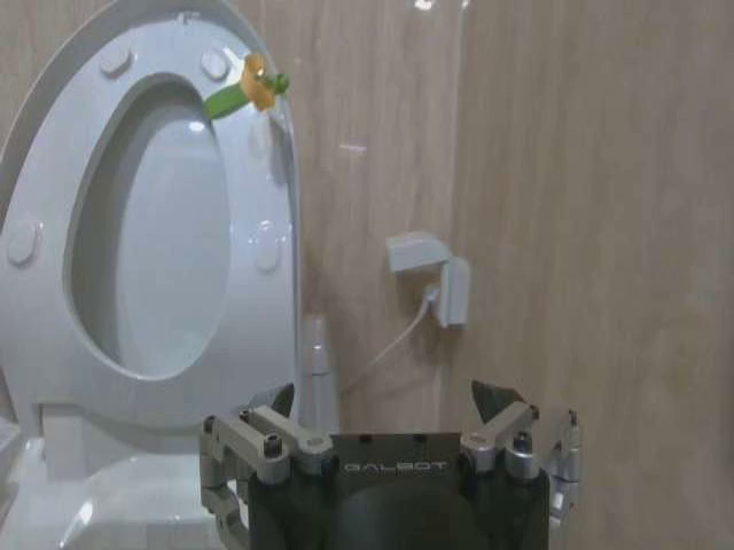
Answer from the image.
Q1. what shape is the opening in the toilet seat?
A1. a long oval

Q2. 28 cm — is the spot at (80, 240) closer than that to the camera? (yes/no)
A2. No.

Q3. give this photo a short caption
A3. robot gripper facing a raised toilet seat

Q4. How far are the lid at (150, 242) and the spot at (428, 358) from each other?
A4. 67.6 cm.

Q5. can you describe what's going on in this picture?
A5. a robot gripper is pointed toward a white toilet with its seat and lid up, in front of a wood-look wall. a green and yellow-orange item is stuck on the raised seat. there's also a white fixture on the wall with a cord running from it.

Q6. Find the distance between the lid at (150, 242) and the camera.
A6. 53.5 cm.

